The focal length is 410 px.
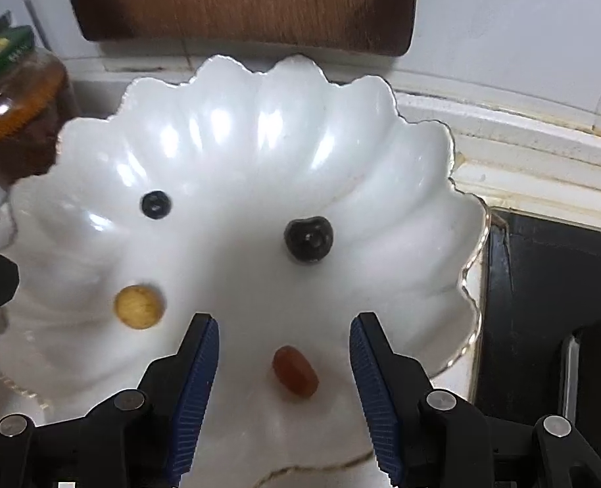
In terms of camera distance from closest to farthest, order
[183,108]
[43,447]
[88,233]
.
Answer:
[43,447] → [88,233] → [183,108]

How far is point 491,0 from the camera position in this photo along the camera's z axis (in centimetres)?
20.1

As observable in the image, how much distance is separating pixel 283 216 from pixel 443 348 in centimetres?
14.8

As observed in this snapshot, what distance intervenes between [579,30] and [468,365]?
0.224 m

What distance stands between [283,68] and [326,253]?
0.141 meters

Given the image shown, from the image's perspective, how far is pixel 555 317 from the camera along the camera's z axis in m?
0.216

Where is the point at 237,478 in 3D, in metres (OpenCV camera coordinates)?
(-0.023, 0.090, 0.135)

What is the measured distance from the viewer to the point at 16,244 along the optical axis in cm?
20.9

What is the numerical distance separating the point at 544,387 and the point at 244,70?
0.294m

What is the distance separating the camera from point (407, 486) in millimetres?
69

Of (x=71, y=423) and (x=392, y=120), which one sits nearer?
(x=71, y=423)

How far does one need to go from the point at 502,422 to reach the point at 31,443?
0.099 meters

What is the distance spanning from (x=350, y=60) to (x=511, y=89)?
0.121 metres

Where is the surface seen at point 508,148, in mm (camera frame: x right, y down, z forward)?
(160, -70, 276)

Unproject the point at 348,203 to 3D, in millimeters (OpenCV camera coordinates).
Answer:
(32, -27, 268)

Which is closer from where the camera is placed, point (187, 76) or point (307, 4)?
point (307, 4)

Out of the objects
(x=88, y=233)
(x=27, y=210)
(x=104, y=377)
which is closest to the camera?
(x=104, y=377)

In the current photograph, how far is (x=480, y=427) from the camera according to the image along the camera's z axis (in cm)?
7.0

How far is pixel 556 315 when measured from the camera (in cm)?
21.7

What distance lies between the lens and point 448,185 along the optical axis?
0.211 m

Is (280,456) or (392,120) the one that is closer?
(280,456)

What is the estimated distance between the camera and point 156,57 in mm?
320

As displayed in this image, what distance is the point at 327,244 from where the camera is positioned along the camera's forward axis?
23.6cm
